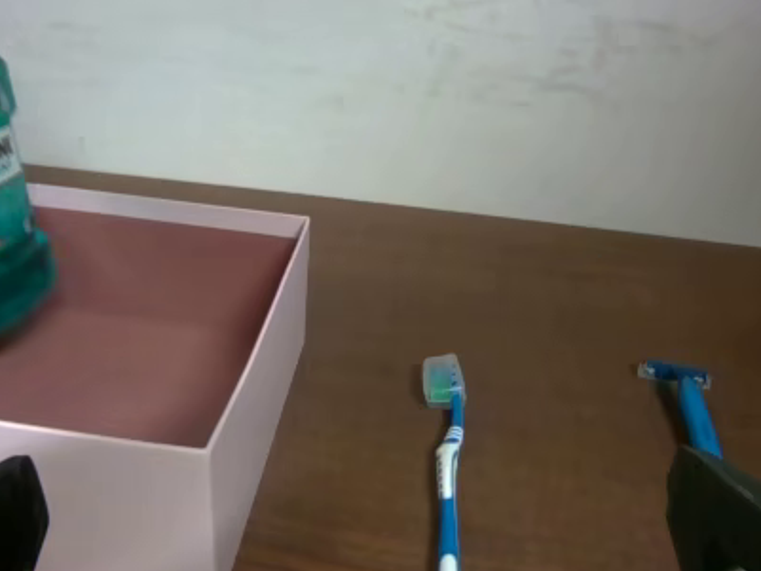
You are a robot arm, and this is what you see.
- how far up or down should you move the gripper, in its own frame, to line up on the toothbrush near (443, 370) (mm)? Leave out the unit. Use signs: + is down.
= +143
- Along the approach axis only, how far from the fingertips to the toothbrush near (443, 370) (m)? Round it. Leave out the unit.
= 0.24
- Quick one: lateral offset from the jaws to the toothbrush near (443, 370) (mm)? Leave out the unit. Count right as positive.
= +62
